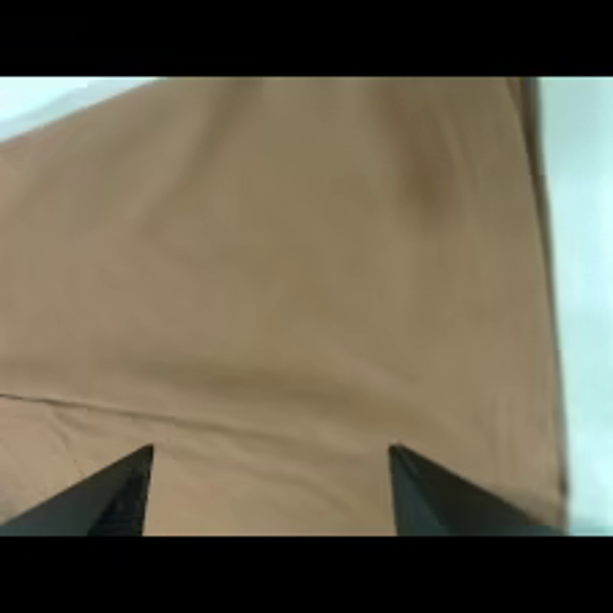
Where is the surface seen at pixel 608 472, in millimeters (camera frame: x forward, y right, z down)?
(217, 118, 45)

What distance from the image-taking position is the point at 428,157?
20.4cm

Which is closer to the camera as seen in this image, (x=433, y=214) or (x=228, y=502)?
(x=433, y=214)

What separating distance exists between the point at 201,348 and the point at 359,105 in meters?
0.151

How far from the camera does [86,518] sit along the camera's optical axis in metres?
0.141

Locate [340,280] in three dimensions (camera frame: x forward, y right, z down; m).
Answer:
(0.248, 0.030, -0.024)

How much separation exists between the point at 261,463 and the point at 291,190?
15.4 centimetres

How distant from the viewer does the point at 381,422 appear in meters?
0.269

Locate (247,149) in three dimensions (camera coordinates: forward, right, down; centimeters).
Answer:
(24.7, -0.7, -7.6)

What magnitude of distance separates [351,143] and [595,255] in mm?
87

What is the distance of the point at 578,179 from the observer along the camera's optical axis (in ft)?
0.596

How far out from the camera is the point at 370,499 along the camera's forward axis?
29.5 cm

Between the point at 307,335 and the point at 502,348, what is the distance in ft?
0.273

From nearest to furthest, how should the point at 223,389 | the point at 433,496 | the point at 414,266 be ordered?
1. the point at 433,496
2. the point at 414,266
3. the point at 223,389

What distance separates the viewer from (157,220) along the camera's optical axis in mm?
296

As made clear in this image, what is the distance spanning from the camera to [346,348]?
0.262 metres

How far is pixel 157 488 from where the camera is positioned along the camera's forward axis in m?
0.409

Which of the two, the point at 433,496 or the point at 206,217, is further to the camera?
the point at 206,217

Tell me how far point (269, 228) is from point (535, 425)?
126 millimetres

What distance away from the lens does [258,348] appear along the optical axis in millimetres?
294

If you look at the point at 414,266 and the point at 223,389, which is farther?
the point at 223,389

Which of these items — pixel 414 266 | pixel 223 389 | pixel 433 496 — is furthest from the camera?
pixel 223 389

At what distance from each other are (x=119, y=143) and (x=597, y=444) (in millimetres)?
233
